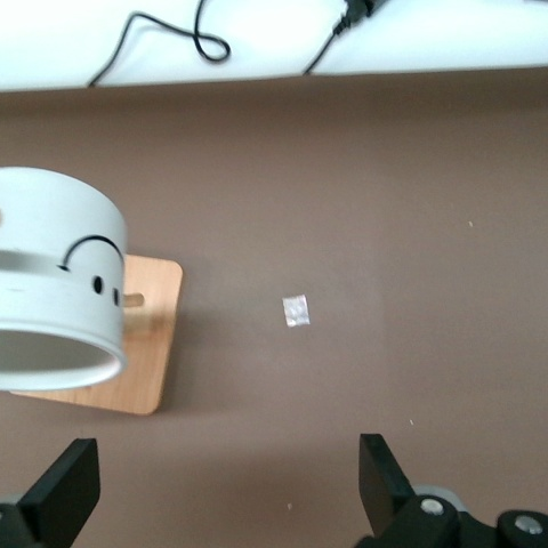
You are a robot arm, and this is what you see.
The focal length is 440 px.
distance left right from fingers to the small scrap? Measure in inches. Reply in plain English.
The lateral offset of the small scrap from the gripper fingertips is 1.9 inches right.
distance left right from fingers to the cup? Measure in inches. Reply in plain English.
The lateral offset of the cup from the gripper fingertips is 3.4 inches left.
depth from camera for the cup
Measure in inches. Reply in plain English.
Seen from the camera, the cup lies at a depth of 7.0 inches.
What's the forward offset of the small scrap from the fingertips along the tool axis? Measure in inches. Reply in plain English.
The approach-axis offset between the TCP and the small scrap is 12.0 inches.
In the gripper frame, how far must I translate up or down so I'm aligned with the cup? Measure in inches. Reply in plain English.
In the tool frame, the up-or-down offset from the tool line to the cup is 2.3 inches up.
